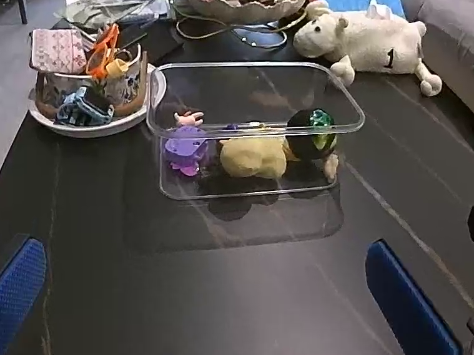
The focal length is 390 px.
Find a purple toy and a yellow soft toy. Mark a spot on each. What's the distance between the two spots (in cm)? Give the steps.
Purple toy: at (185, 153), depth ~ 44.0 cm
Yellow soft toy: at (253, 159), depth ~ 40.0 cm
Offset in the image plane ~ 7.4 cm
Depth offset = 44.0 - 40.0 = 4.0 cm
Total distance = sqrt(offset in the image plane**2 + depth offset**2) = sqrt(7.4**2 + 4.0**2) = 8.4 cm
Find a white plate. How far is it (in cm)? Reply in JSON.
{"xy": [135, 120], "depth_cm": 51.3}
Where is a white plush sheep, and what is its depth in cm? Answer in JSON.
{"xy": [366, 43], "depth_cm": 65.1}
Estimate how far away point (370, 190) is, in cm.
43.9
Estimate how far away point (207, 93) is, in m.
0.505
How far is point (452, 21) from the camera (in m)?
1.088
